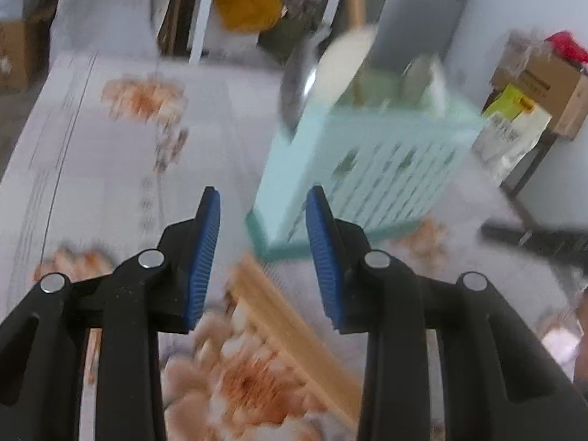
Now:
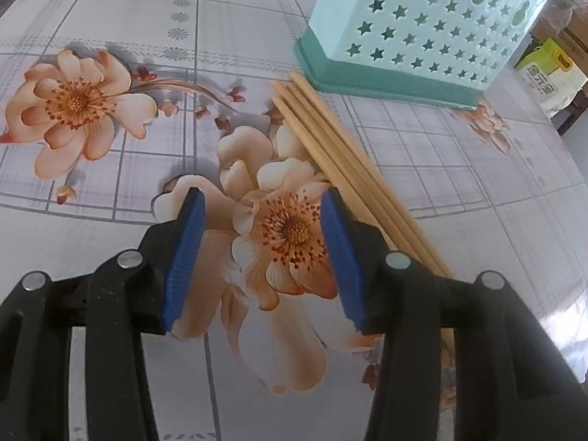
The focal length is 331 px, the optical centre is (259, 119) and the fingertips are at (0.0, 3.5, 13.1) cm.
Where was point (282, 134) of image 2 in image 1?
[236, 315]
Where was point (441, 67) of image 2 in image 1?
[374, 221]
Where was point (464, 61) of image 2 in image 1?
[397, 208]
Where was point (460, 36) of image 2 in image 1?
[390, 195]
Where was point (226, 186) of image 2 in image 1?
[200, 361]
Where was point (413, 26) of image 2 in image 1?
[343, 206]
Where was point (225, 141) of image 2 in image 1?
[195, 327]
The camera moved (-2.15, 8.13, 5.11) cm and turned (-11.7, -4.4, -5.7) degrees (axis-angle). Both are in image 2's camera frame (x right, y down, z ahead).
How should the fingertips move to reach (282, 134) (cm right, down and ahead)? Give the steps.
Same point in image 1: (236, 315)
Lens distortion: too large to triangulate
Estimated depth ≈ 17.2 cm
Right of the camera = (x - centre x) × depth / focal length = (282 - 259) × 17.2 / 331 = 1.2 cm
Down from the camera = (y - centre y) × depth / focal length = (134 - 119) × 17.2 / 331 = 0.8 cm
Offset = (right, down, depth) - fingertips = (1.2, 0.8, 17.2) - (0.0, 3.5, 13.1) = (1.2, -2.7, 4.1) cm
Would closing now pinch that exact spot? no
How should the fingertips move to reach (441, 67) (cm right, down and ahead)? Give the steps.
Same point in image 1: (374, 221)
Lens distortion: too large to triangulate
Estimated depth ≈ 21.6 cm
Right of the camera ≈ 13.5 cm
Down from the camera ≈ -3.8 cm
Offset = (right, down, depth) - fingertips = (13.5, -3.8, 21.6) - (0.0, 3.5, 13.1) = (13.5, -7.3, 8.5) cm
Would closing now pinch that exact spot? no
